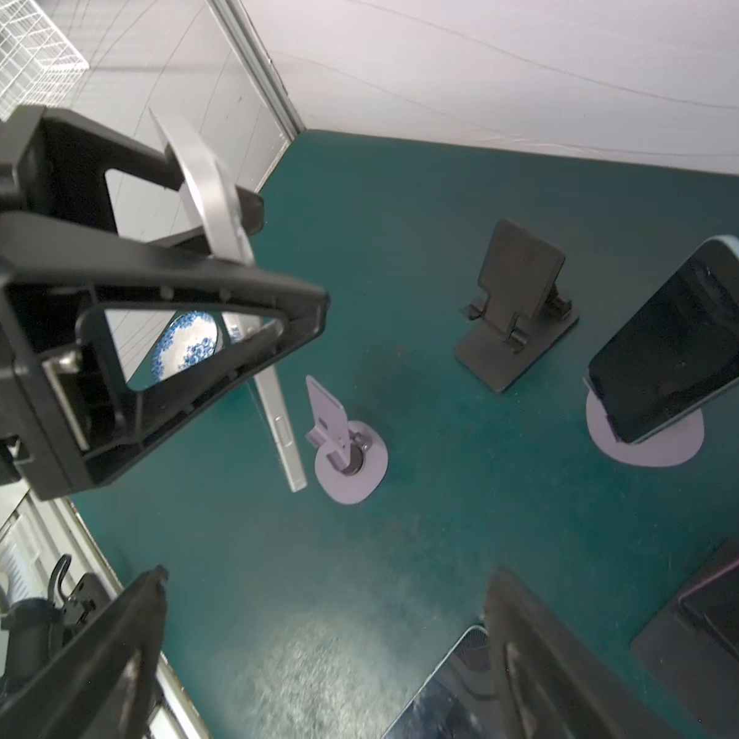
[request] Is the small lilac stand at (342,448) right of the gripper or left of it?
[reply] right
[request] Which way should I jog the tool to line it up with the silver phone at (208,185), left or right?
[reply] left
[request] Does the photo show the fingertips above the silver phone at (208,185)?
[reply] no
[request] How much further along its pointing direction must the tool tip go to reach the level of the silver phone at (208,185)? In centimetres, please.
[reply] 4.2 centimetres
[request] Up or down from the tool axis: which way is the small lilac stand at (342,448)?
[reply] down
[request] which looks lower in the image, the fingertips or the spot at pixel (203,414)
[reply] the fingertips
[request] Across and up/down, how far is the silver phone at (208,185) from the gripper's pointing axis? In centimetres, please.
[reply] left 2.5 centimetres, then up 7.7 centimetres
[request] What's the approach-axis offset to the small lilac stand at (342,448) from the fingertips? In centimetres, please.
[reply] 26.2 centimetres
